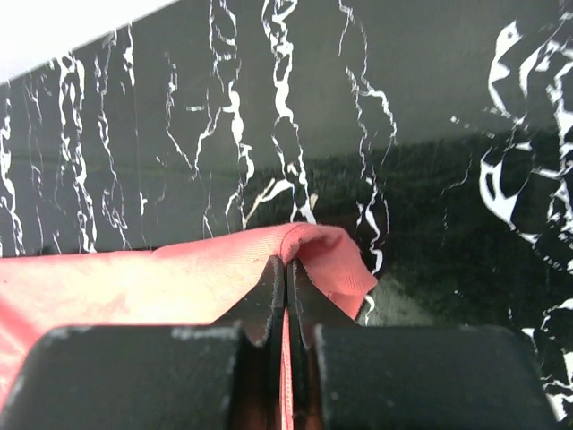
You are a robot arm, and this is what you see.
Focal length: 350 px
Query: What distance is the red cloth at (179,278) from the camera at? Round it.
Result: 0.24 metres.
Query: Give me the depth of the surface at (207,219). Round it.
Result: 0.23 metres.
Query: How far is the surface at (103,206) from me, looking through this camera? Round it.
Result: 0.28 metres.
